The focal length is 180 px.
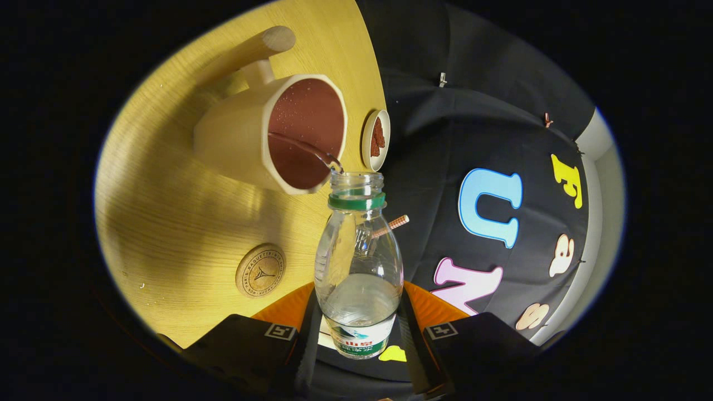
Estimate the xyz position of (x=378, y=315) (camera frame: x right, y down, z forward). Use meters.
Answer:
(0.011, 0.080, 0.099)

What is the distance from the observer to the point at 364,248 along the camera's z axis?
98mm

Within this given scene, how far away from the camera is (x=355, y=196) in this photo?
0.316 ft

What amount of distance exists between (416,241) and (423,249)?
0.04 metres

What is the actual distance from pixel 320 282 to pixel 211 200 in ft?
0.49

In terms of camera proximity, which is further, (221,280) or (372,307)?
(221,280)

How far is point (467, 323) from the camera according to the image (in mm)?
62

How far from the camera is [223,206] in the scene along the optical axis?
0.16 metres

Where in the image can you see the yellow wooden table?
(167, 222)

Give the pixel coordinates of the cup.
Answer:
(273,133)

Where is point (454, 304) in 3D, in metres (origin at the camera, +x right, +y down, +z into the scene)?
(0.335, 0.397, 0.503)

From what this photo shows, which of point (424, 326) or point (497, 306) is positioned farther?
point (497, 306)

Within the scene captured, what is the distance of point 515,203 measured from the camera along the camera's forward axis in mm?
537

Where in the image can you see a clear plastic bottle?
(360,267)

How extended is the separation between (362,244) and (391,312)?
6.1 centimetres

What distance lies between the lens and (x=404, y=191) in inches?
26.01

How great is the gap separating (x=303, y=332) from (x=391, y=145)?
0.79 m

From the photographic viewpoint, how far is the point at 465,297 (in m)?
0.50

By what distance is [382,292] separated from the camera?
0.325ft

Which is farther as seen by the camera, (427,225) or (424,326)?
(427,225)
